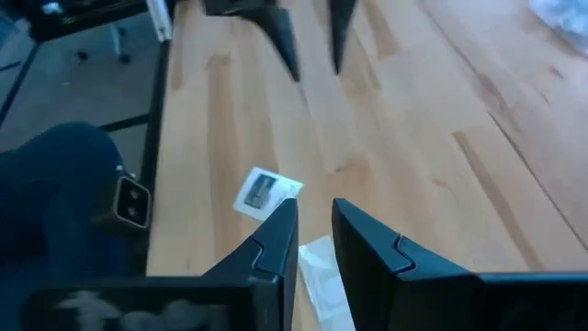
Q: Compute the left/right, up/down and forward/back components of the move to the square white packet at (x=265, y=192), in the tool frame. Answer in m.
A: 0.04 m to the left, 0.08 m down, 0.18 m forward.
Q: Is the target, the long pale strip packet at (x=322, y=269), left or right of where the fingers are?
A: Right.
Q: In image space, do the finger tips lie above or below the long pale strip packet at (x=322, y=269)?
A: Above.
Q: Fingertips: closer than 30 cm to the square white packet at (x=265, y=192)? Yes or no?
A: Yes.
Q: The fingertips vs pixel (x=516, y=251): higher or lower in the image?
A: Higher.
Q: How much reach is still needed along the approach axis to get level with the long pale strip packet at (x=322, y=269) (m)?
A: 0.11 m.
